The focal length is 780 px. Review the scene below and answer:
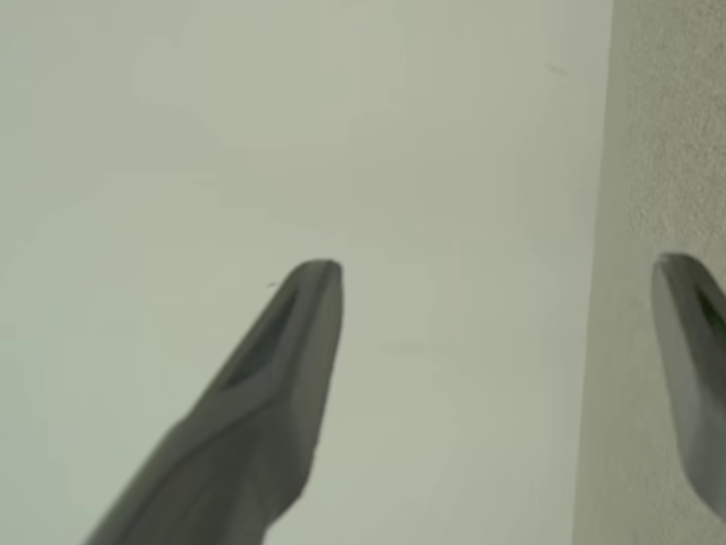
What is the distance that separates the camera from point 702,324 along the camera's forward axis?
90 millimetres

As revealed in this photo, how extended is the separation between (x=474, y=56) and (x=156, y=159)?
0.26 m

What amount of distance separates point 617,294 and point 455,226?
307 mm

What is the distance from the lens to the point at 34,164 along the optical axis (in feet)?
2.15

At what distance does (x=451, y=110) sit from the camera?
621 mm

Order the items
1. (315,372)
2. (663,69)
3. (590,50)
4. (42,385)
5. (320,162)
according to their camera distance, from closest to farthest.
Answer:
(315,372) → (663,69) → (590,50) → (320,162) → (42,385)

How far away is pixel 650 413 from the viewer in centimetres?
32.8

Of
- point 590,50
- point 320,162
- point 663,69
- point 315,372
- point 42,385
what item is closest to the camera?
point 315,372

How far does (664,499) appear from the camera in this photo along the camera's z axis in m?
0.31

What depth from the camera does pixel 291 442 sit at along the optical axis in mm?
91

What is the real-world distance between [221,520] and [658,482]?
287 millimetres

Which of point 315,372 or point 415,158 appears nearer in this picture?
point 315,372

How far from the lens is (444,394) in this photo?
774mm

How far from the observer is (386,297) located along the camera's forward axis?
716 mm

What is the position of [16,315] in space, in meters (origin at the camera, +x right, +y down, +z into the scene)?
(-0.290, 0.036, 0.731)

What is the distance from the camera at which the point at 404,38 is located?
0.59m

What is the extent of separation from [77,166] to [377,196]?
0.23 m

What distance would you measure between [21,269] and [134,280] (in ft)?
0.29

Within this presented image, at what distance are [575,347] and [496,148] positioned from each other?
224 millimetres

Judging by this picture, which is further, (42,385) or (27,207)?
(42,385)

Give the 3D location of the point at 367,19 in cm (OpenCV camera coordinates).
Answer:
(0.4, -18.9, 58.8)

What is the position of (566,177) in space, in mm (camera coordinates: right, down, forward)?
(172, -82, 644)
